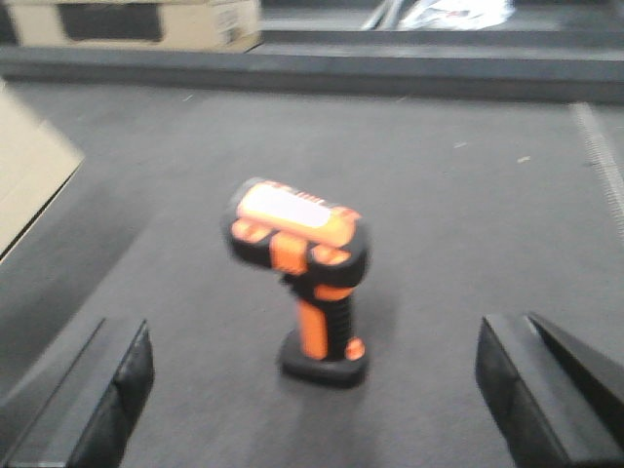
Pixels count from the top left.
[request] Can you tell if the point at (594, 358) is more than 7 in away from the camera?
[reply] no
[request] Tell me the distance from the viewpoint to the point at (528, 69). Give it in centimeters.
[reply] 81.4 cm
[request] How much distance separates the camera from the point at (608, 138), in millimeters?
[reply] 718 mm
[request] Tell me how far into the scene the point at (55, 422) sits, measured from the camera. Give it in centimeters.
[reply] 8.0 cm
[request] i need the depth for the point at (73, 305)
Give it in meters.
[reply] 0.523 m
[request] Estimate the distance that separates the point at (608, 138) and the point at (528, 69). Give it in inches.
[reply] 7.0 in
